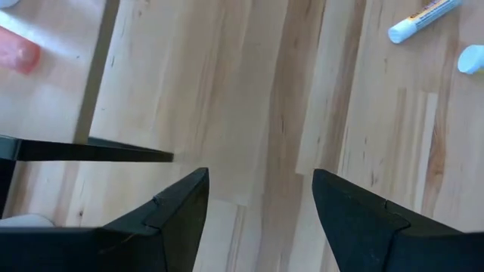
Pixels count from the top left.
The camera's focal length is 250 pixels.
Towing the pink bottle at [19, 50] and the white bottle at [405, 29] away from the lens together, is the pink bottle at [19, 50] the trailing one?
yes
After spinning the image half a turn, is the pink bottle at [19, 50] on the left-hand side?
no
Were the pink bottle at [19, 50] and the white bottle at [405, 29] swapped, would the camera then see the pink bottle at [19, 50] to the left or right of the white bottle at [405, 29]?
right
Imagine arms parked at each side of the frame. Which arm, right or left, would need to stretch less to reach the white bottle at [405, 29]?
right
